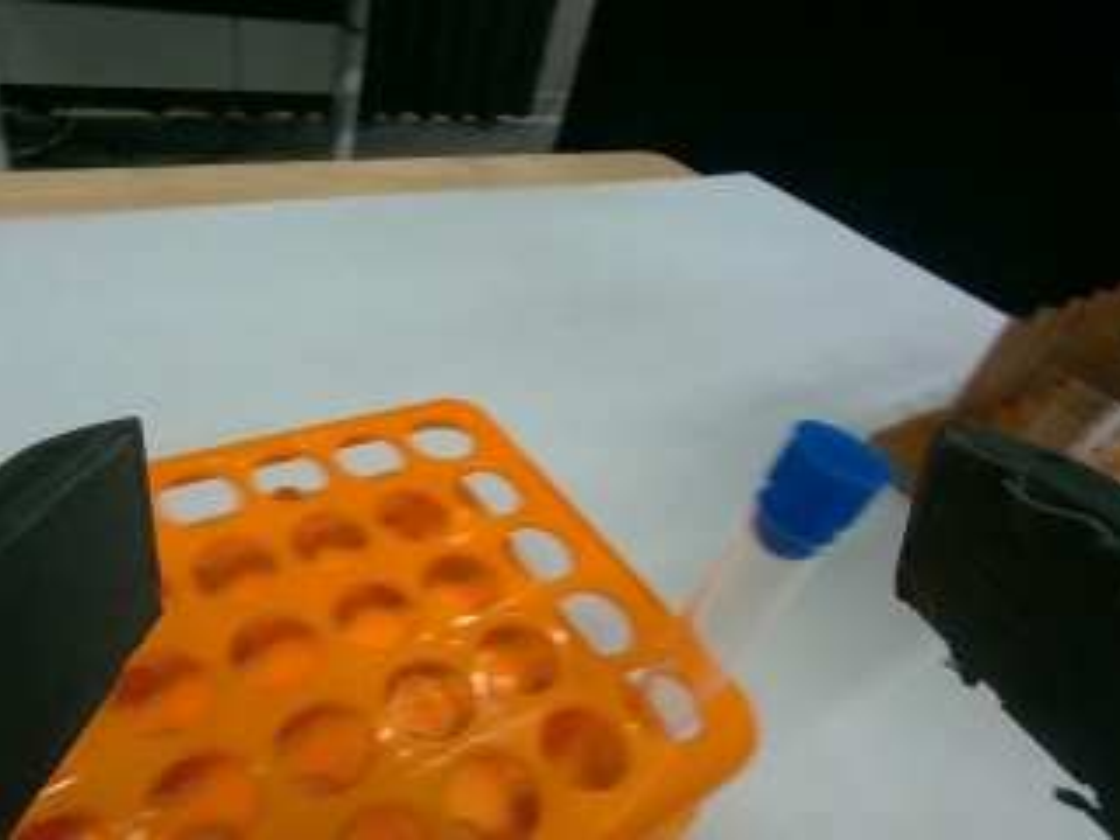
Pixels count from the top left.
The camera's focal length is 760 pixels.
Compute the real length of the blue cap. No need to be exact.
=> It comes to about 23mm.
Tell me the width of the blue cap in the real world. No need to be exact.
=> About 14mm, judging by the image.
Distance of the blue cap located at (827, 477) relative to the orange plastic rack located at (376, 691)? No need to be exact.
=> Roughly 91mm in a straight line.
Which of these two is further from the camera: the orange plastic rack, the blue cap?
=> The farther one is the orange plastic rack.
